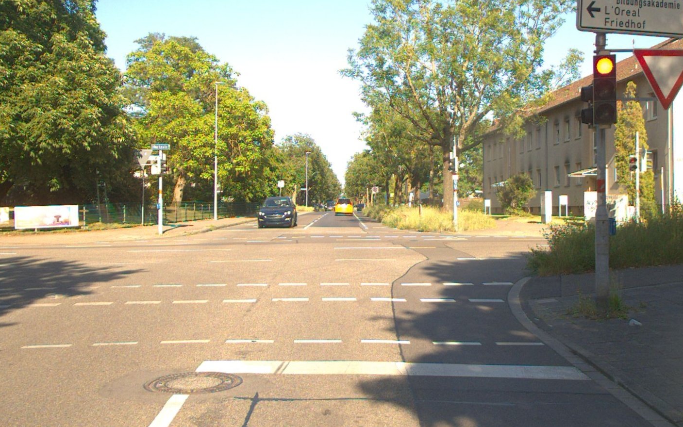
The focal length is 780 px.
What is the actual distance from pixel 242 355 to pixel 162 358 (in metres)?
0.73

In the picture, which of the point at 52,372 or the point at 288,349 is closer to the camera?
the point at 52,372

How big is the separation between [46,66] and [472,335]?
2842 centimetres

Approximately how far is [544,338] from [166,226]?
97.9ft

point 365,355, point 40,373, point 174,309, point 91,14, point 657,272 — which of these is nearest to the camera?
point 40,373

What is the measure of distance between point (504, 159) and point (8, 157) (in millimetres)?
43739

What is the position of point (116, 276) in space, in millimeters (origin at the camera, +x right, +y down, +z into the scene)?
(-4284, 1146, 15171)

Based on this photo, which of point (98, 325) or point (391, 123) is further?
point (391, 123)

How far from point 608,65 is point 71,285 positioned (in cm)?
4809

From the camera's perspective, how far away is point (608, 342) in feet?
26.3

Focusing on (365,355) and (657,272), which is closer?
(365,355)

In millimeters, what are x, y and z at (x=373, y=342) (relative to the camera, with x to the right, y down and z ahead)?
(328, 1252, 8019)

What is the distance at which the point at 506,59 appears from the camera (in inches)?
1356

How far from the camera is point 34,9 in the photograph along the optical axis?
34.7m

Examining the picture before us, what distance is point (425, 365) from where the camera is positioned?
23.2 ft

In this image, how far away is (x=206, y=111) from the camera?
6006 centimetres

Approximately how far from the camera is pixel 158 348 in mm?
7816

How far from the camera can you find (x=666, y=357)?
23.4 feet

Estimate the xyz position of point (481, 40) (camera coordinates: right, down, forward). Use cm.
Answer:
(621, -735, 3446)

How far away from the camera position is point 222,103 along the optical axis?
173ft

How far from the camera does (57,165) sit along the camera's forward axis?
1257 inches

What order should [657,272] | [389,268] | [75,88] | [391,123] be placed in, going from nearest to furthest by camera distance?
[657,272] → [389,268] → [75,88] → [391,123]

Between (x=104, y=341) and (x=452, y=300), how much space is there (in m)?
5.05
